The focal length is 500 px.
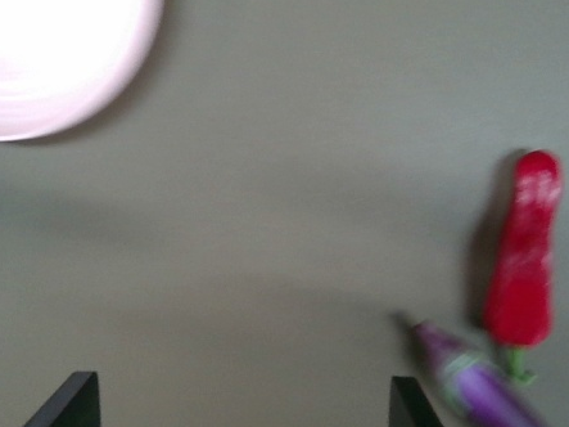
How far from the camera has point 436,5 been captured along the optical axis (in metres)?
0.327

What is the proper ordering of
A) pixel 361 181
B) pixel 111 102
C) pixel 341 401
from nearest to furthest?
pixel 111 102 < pixel 361 181 < pixel 341 401

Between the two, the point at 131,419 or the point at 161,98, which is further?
the point at 131,419

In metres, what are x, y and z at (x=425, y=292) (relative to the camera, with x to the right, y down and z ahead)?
(0.102, 0.057, 0.361)

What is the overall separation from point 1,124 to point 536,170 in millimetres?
343

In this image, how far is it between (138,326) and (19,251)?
93 millimetres

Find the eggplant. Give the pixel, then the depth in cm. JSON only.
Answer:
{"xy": [491, 396], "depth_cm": 34.4}

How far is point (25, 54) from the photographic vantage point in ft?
0.993

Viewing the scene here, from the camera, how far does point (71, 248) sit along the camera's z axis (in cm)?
33.2

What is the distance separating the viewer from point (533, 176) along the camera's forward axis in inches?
13.08

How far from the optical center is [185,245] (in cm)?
33.9

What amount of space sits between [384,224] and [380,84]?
0.312ft

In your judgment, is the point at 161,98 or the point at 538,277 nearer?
the point at 161,98

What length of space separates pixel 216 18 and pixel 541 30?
217 millimetres

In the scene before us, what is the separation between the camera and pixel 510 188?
35.3cm

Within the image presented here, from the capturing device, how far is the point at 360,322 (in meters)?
0.360

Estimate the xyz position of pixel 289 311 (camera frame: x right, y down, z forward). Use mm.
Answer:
(4, 70, 354)

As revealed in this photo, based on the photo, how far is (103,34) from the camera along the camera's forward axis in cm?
30.3
